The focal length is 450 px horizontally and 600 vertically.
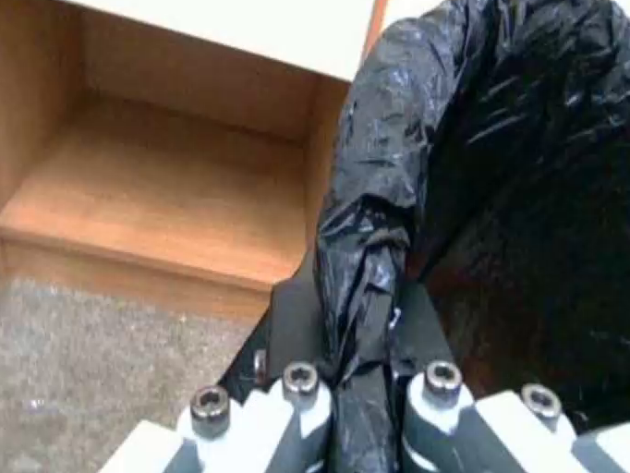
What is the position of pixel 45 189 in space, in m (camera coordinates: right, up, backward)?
(-0.346, 0.045, -0.572)

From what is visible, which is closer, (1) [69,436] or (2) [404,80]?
(2) [404,80]

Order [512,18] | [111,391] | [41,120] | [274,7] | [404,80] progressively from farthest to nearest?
[41,120], [111,391], [274,7], [512,18], [404,80]

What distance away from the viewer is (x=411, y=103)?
135mm

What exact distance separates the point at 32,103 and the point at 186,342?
0.303m

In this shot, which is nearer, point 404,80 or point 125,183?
point 404,80

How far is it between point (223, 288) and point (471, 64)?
0.466 m

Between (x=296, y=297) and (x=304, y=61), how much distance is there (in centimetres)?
34.7

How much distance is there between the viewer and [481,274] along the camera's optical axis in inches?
8.48

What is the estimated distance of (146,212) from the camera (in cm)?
59.7

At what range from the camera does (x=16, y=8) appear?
0.506 meters

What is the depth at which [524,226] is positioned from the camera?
0.689 ft

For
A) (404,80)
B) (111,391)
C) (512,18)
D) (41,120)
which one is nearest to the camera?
(404,80)

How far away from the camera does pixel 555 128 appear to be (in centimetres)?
19.3

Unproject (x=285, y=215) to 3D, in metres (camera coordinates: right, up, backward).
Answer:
(-0.043, 0.022, -0.674)

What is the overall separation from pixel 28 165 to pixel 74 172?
5.5 cm

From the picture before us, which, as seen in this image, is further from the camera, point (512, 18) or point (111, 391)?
point (111, 391)

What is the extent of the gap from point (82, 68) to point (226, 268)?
1.305ft

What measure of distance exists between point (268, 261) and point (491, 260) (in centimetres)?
40.9

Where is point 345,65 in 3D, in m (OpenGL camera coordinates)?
(0.030, 0.123, -0.446)

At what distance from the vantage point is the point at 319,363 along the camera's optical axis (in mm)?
105

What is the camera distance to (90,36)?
2.411ft

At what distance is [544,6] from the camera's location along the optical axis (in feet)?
0.552
